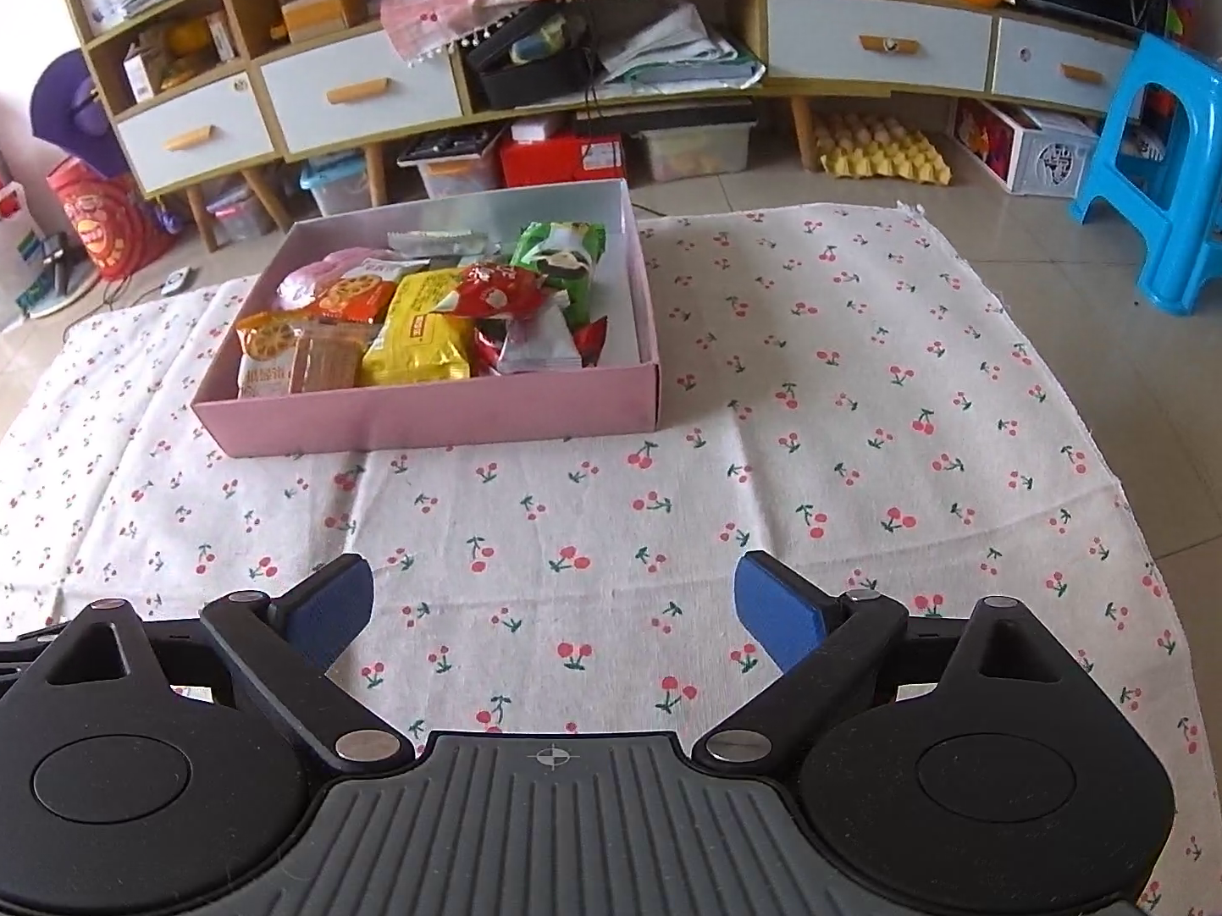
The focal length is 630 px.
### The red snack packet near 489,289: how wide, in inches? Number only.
1.0

